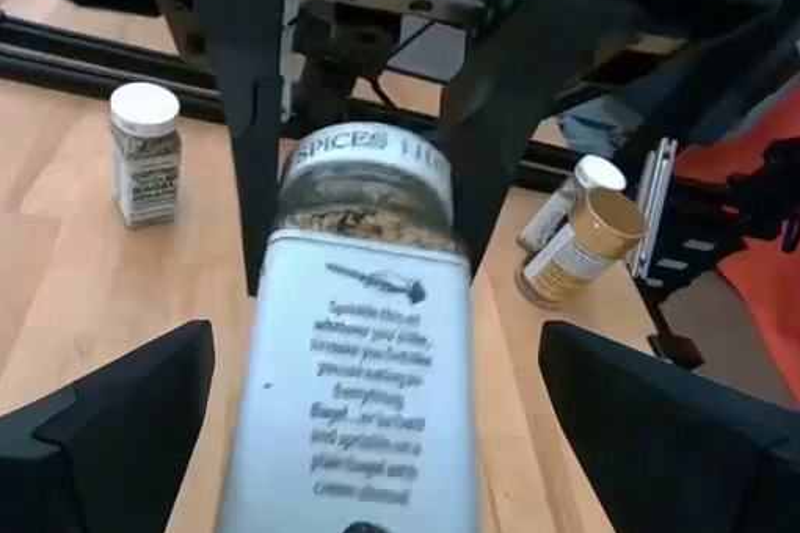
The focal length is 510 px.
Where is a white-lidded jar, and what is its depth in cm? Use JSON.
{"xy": [145, 107], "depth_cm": 34.3}
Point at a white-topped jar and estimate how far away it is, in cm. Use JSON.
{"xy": [350, 469], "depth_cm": 7.8}
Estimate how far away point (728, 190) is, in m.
0.673
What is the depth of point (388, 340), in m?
0.091
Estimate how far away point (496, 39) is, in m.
0.125
